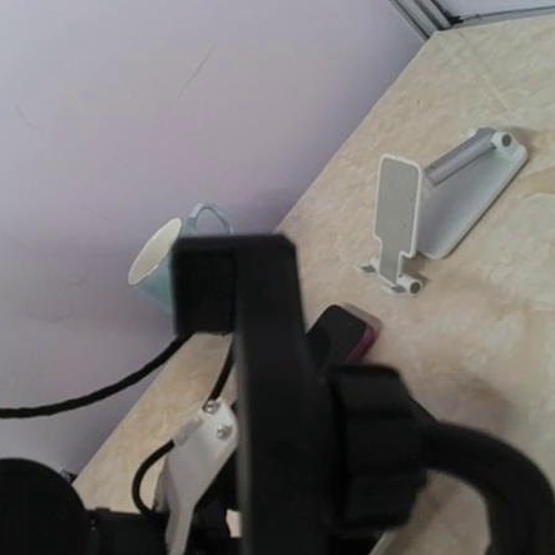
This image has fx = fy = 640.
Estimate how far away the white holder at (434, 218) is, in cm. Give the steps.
Actual span: about 14.4 cm
Edge pixels: (363, 270), (479, 129)
Apparent span = sqrt((479 - 363)^2 + (270 - 129)^2) = 183 px
Distance from the camera = focal length * actual span / apparent span = 640 * 14.4 / 183 = 50.4 cm
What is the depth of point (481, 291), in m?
0.405
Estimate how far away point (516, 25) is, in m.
0.572
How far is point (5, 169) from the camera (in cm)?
67.1
